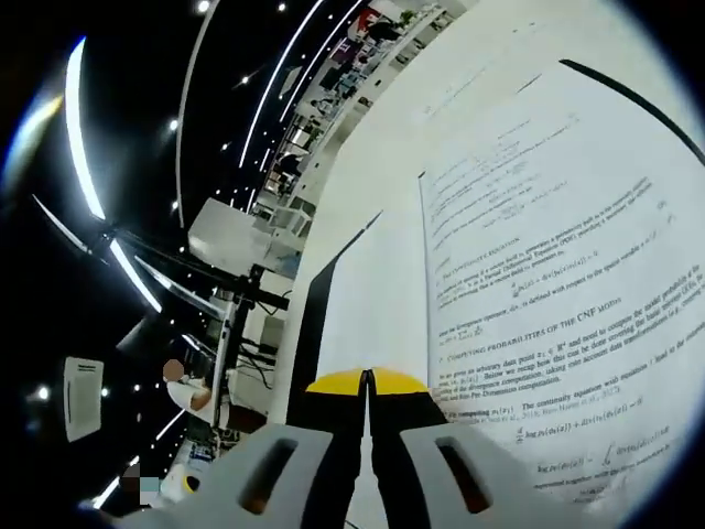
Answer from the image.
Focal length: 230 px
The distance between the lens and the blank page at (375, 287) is 8.2 inches.
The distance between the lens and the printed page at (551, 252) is 3.0 inches.
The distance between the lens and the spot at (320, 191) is 100.0 inches.
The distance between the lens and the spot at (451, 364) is 4.1 inches.
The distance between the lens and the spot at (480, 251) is 4.5 inches.
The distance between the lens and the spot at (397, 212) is 8.7 inches.
